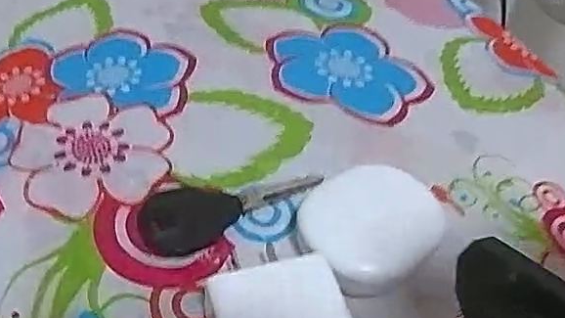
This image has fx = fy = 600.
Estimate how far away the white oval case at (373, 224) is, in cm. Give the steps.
True size ≈ 4.5 cm
Opposite edges: (333, 176), (414, 271)
Size in pixels = √((414 - 333)² + (271 - 176)²) = 125 px
Distance = focal length · true size / size in pixels = 600 · 4.5 / 125 = 21.6 cm
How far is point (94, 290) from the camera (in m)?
0.20
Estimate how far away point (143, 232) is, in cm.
21.8
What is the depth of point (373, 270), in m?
0.19
